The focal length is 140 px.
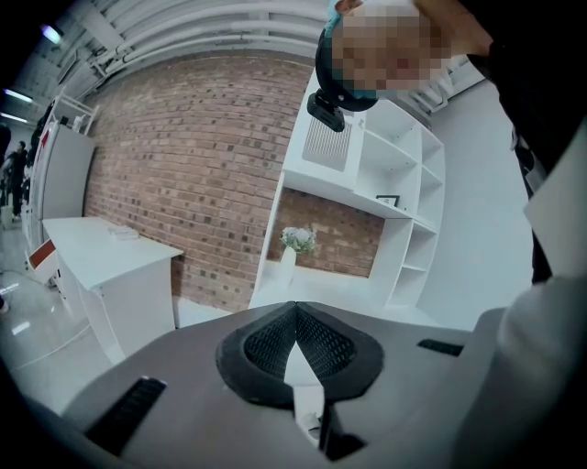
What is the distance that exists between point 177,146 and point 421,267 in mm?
1790

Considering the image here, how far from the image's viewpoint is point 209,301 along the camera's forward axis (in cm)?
80.8

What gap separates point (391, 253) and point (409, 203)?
0.971ft

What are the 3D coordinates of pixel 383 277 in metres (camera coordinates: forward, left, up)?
(0.707, -0.525, -0.259)

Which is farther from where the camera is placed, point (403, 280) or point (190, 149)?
point (403, 280)

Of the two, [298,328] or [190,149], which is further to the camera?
[190,149]

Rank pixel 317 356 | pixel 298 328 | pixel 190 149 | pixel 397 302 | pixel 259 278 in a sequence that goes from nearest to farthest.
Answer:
pixel 317 356 < pixel 298 328 < pixel 259 278 < pixel 190 149 < pixel 397 302

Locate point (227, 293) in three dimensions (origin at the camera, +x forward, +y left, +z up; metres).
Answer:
(0.818, 0.443, -0.401)

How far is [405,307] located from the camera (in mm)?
651

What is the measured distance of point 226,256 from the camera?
2.605 ft

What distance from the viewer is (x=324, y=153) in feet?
1.62

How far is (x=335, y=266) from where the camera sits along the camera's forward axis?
0.89 metres

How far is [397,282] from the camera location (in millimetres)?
842

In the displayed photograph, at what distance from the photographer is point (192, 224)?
2.450 feet

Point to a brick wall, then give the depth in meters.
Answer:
[183, 157], 0.688 meters

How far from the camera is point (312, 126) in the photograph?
0.47 meters

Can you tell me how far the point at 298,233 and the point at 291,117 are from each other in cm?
76.5

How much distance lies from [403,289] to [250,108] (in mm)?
1610
